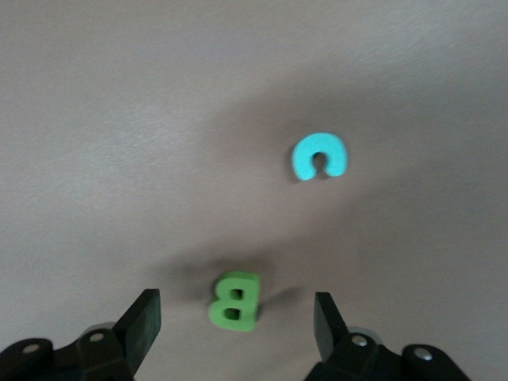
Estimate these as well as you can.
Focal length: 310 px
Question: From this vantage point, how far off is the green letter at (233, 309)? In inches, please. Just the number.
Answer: 6.9

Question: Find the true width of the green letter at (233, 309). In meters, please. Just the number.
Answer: 0.024

